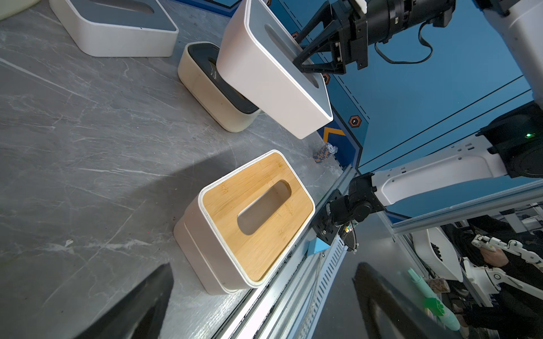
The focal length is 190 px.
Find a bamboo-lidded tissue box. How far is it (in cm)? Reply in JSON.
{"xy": [238, 230], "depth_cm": 22.5}
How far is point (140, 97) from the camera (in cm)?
36.0
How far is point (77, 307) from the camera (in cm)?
20.4
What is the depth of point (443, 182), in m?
0.37
